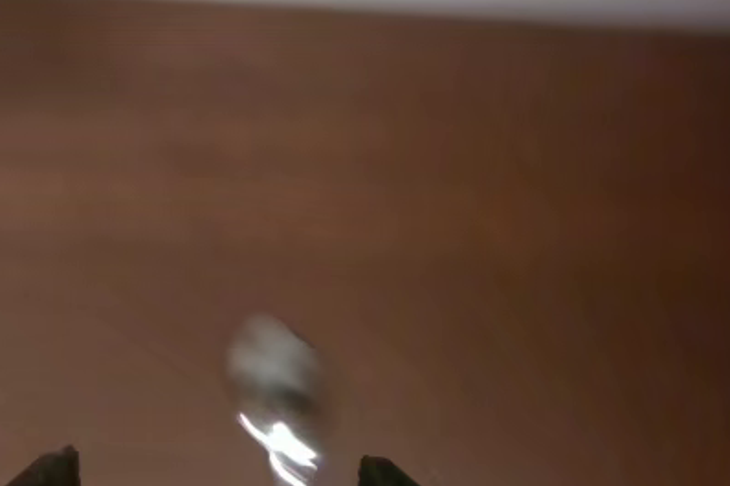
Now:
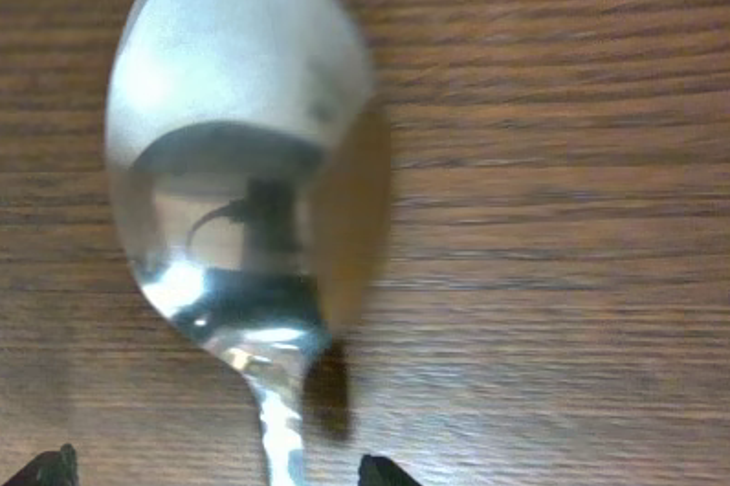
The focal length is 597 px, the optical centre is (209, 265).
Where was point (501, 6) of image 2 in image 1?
[369, 360]
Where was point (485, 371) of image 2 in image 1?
out of view
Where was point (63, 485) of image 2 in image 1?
on the gripper
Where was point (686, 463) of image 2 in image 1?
out of view
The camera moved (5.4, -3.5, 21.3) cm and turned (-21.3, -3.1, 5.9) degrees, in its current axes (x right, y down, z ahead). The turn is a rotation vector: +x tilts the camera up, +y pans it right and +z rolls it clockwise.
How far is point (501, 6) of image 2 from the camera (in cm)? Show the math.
Same point in image 1: (369, 360)
Lens distortion: small
With the camera's turn undone = (369, 360) rotated by (21.3, 3.1, -5.9) degrees = (405, 116)
Disparity in y = 116 - 6 = 110 px
Pixels from centre = 116 - 265 = -149 px
Depth = (focal length × move down - pixels from centre × move ahead) / disparity = (597 × (-3.5) - (-149) × 21.3) / 110 = (-2089.5 - (-3173.7)) / 110 = 1084.2 / 110 = 9.9 cm
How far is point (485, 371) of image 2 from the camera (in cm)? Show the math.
Same point in image 1: out of view, so can't triangulate
Depth by eye ≈ 10.5 cm
